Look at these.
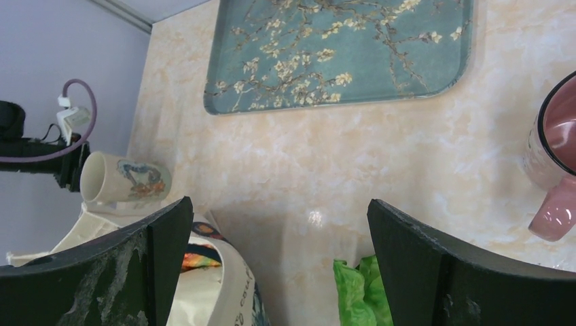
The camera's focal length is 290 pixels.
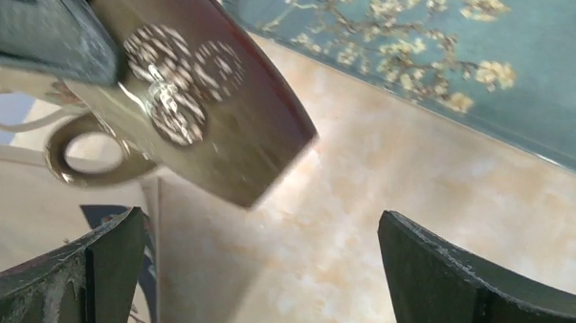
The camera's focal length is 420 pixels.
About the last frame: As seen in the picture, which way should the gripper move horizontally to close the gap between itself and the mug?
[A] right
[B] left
[B]
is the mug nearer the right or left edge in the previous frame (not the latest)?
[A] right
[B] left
[A]
